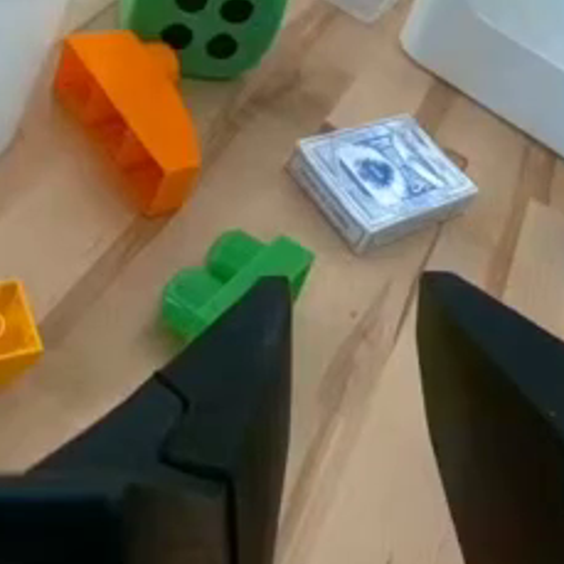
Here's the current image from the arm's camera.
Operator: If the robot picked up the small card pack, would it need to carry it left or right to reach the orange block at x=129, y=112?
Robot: Left
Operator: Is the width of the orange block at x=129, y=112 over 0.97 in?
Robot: Yes
